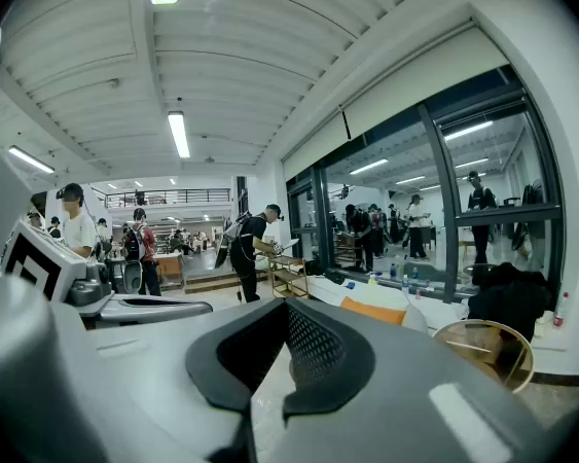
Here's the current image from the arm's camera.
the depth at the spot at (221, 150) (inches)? 113.9
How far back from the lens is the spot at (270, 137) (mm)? 2691
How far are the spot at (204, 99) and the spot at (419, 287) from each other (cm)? 328.4
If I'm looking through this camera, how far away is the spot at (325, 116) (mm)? 1797
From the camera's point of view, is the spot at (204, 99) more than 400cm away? No.
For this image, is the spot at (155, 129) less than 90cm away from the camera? No.
